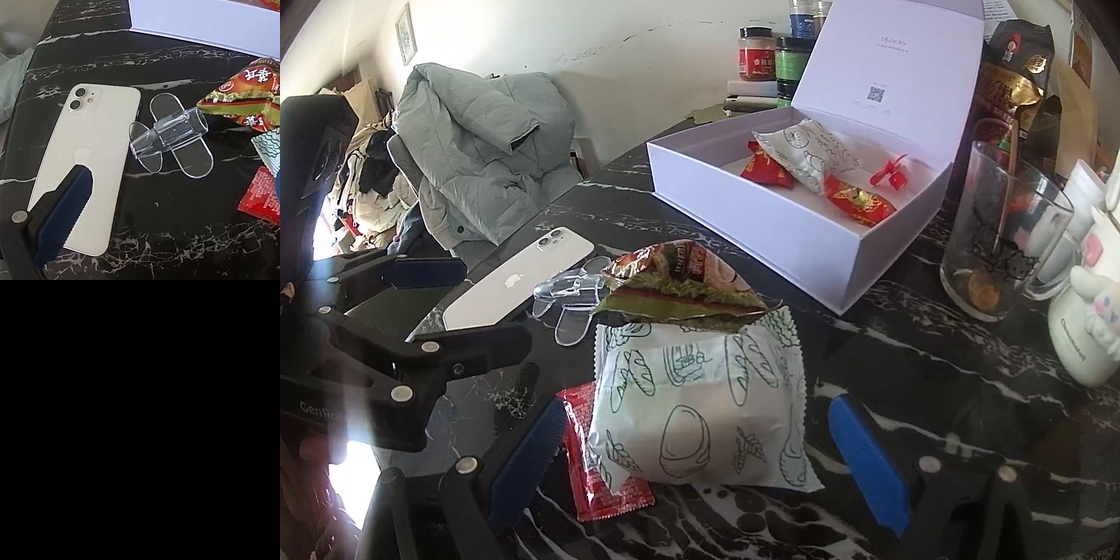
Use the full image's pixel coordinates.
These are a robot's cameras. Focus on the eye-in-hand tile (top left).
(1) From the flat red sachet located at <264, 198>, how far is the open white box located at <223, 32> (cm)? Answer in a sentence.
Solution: The 3D distance between the flat red sachet located at <264, 198> and the open white box located at <223, 32> comes to 16.8 centimeters.
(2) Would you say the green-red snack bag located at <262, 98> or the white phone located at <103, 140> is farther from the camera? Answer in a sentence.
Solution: When the green-red snack bag located at <262, 98> and the white phone located at <103, 140> are compared by camera distance, the farther is the white phone.
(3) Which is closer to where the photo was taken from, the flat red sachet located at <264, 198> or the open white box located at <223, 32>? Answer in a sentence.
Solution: Of the open white box located at <223, 32> and the flat red sachet located at <264, 198>, the one nearer the lens is the flat red sachet.
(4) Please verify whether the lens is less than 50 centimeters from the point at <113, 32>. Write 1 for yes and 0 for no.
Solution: 1
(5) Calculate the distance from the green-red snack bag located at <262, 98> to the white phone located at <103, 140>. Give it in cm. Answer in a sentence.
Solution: distance from the green-red snack bag located at <262, 98> to the white phone located at <103, 140> is roughly 12.4 centimeters
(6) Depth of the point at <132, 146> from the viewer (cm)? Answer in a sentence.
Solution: The point at <132, 146> has a depth from the camera of 17.6 centimeters.
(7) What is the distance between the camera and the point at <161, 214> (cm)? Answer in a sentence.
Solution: Judging by eye, the point at <161, 214> is 16.4 centimeters from the camera.
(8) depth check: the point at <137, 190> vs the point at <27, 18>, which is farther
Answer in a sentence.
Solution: From the camera's viewpoint, the farther of the point at <137, 190> and the point at <27, 18> is the point at <27, 18>.
